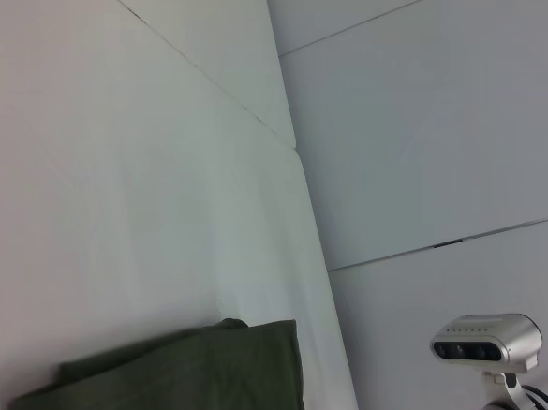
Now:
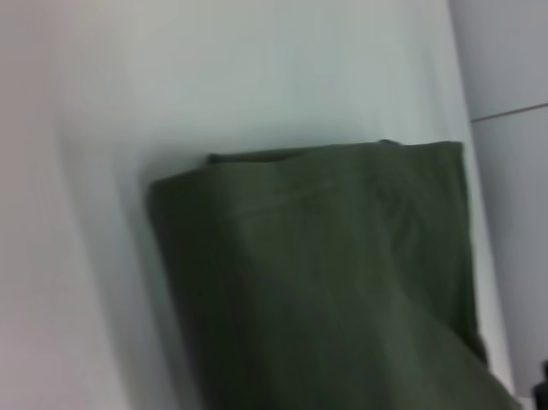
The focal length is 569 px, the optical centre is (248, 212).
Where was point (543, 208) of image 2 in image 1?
[400, 347]
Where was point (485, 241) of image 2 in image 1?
[355, 381]
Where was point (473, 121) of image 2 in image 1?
[332, 271]
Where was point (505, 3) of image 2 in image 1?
[352, 173]
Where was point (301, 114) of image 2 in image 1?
[157, 305]
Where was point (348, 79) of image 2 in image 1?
[205, 263]
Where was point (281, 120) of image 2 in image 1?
[137, 315]
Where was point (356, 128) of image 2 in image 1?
[213, 304]
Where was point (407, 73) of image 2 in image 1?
[265, 244]
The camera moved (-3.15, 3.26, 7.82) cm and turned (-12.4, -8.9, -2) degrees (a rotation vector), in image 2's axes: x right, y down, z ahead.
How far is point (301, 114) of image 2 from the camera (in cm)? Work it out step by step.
Match in image 1: (157, 305)
Lens distortion: small
With the camera's turn undone = (157, 305) rotated by (12.4, 8.9, 2) degrees = (246, 179)
Disparity in y = 179 - 114 = 65 px
Pixels from centre = 179 - 212 = -33 px
Depth = (focal length × move down - pixels from centre × move ahead) / disparity = (569 × 3.26 - (-33) × 7.82) / 65 = (1854.94 - (-258.06)) / 65 = 2113 / 65 = 32.5 cm
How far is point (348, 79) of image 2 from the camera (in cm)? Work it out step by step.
Match in image 1: (205, 263)
Lens distortion: small
With the camera's turn undone = (205, 263) rotated by (12.4, 8.9, 2) degrees = (294, 139)
Disparity in y = 139 - 79 = 60 px
Pixels from centre = 139 - 212 = -73 px
Depth = (focal length × move down - pixels from centre × move ahead) / disparity = (569 × 3.26 - (-73) × 7.82) / 60 = (1854.94 - (-570.86)) / 60 = 2425.8 / 60 = 40.4 cm
